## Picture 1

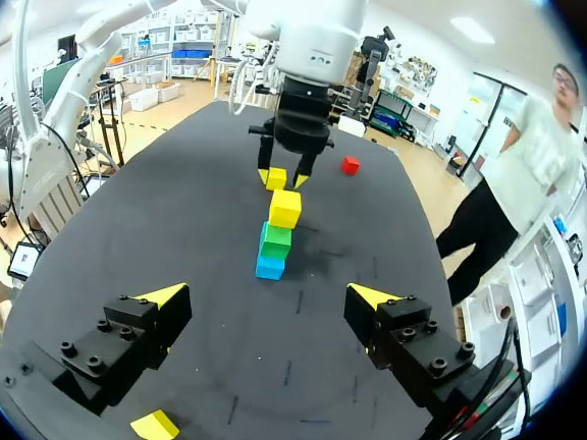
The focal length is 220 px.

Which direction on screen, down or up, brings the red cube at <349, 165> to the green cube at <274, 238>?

down

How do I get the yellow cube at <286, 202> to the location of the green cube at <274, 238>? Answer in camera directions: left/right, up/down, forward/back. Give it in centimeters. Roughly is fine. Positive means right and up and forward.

-1, -4, 0

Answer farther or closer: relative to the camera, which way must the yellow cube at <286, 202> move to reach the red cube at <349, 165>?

farther

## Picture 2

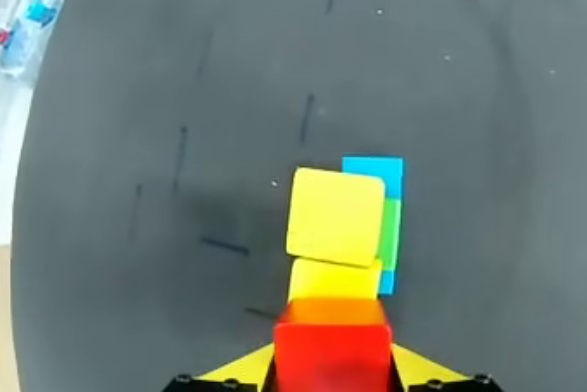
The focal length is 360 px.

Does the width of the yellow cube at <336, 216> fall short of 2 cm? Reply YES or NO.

NO

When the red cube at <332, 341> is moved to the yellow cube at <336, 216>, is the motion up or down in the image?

up

